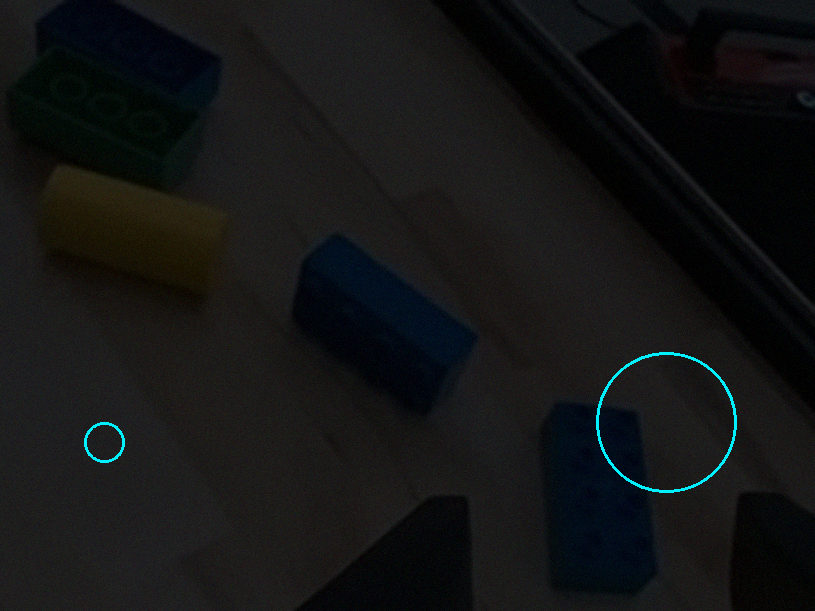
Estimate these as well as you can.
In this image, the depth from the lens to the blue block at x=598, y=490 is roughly 14.3 inches.
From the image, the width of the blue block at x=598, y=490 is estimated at 1.4 inches.
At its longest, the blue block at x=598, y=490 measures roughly 2.6 inches.
